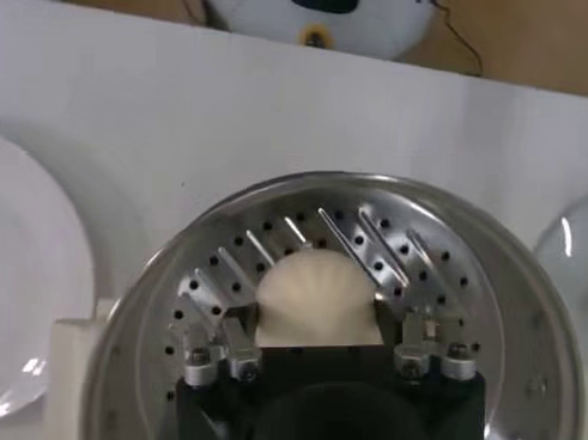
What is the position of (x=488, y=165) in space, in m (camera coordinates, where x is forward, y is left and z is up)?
(0.438, -0.219, 0.061)

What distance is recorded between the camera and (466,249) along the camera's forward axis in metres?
0.291

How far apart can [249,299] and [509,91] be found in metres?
0.364

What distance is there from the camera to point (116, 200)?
422 millimetres

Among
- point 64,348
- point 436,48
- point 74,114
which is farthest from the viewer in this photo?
point 436,48

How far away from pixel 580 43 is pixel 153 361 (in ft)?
4.647

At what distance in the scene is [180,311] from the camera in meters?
0.291

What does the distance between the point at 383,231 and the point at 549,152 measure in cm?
28.3

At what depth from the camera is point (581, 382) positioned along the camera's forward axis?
23.8cm

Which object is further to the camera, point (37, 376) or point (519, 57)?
point (519, 57)

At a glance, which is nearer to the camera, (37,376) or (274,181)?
(274,181)

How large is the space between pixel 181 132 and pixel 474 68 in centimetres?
101.4

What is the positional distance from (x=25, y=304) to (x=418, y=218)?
41.0 centimetres

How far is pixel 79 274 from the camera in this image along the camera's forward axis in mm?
409

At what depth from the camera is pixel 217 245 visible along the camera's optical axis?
284mm

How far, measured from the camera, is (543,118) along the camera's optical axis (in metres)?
0.434

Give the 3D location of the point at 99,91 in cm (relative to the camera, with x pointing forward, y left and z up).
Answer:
(40.8, 19.7, 13.0)

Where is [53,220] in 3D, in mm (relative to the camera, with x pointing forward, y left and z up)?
(404, 242, -1)

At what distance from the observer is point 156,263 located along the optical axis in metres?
0.216

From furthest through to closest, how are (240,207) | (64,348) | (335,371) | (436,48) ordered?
(436,48) → (64,348) → (240,207) → (335,371)

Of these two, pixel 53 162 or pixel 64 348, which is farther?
pixel 53 162

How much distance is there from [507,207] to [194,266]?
1.176 ft

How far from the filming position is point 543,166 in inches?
17.38
